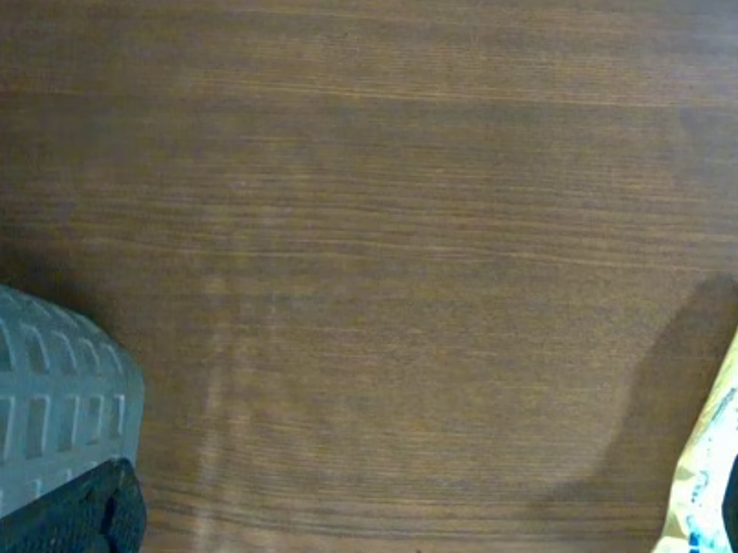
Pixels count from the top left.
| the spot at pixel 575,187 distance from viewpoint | 0.36 m. |
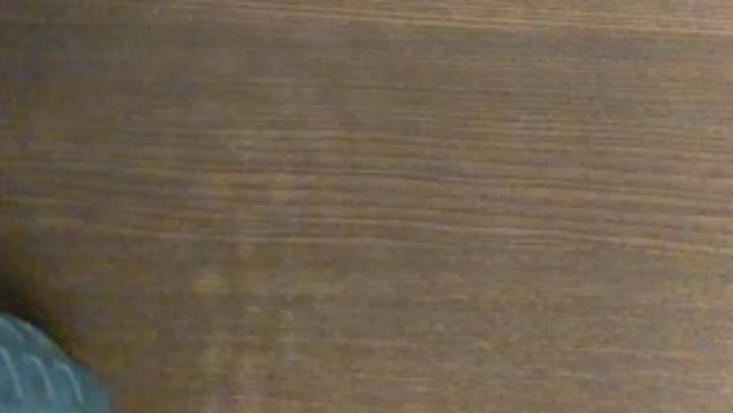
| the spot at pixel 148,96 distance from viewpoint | 0.42 m. |
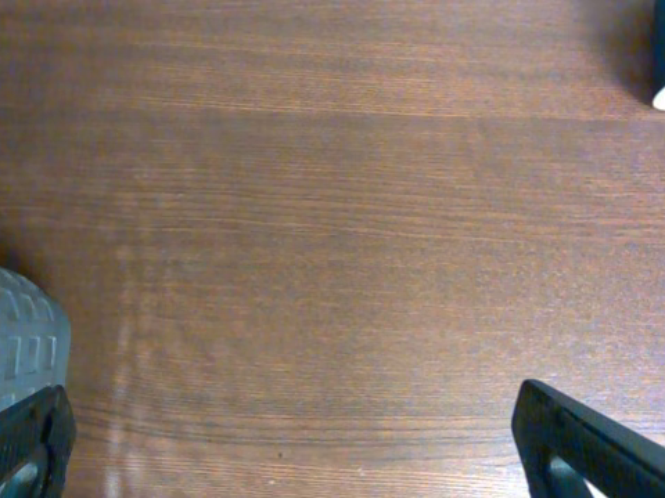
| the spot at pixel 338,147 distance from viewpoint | 0.38 m. |
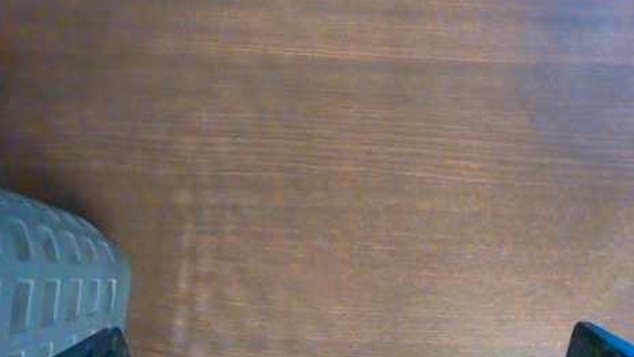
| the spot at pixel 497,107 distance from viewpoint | 0.37 m. |
